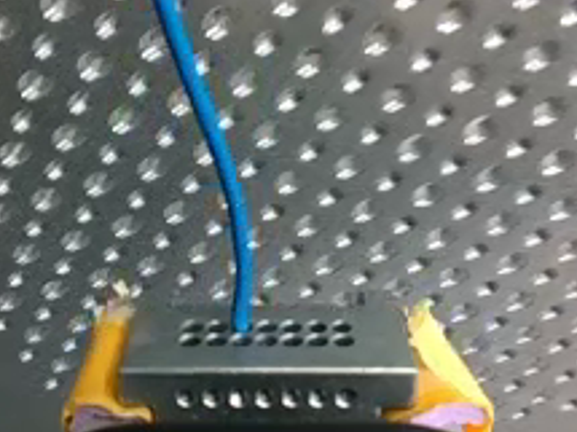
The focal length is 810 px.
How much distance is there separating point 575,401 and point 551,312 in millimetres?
60

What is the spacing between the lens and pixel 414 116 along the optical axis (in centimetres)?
24.4

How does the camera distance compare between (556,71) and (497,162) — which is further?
(497,162)

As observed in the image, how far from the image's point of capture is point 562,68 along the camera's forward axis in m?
0.233

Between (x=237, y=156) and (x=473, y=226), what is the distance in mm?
84

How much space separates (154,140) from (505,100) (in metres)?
0.107

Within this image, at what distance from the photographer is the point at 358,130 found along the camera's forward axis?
24.8 centimetres

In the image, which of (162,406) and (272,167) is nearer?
(162,406)

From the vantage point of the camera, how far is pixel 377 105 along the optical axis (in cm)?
24.2

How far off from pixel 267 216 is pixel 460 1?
95mm

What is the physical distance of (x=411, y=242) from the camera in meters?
0.279

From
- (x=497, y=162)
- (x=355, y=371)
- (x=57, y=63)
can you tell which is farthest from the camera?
(x=497, y=162)

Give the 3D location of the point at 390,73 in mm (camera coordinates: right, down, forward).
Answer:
(29, -41, 235)

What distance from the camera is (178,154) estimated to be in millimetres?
255

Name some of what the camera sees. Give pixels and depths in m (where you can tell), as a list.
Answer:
- perforated table (548, 84): 0.237 m
- thin blue cable (191, 76)

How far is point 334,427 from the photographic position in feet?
0.275

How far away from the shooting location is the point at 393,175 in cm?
26.4

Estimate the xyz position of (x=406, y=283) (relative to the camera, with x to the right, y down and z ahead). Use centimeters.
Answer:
(4.3, 2.4, 29.5)
